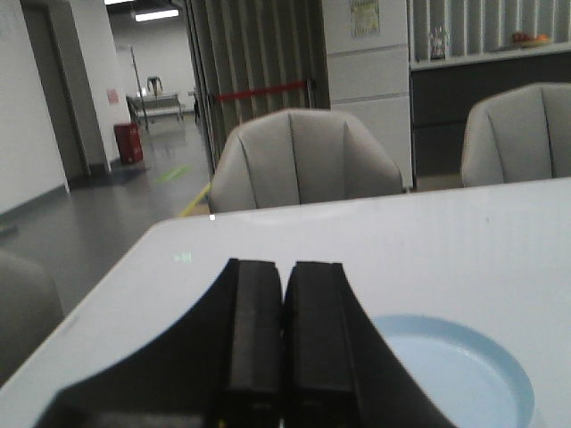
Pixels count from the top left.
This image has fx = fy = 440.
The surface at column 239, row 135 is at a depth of 116.8 centimeters.
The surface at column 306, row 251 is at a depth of 69.6 centimeters.
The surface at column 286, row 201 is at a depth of 117.1 centimeters.
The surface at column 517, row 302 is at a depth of 48.5 centimeters.
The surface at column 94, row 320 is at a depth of 56.9 centimeters.
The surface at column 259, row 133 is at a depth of 117.0 centimeters.
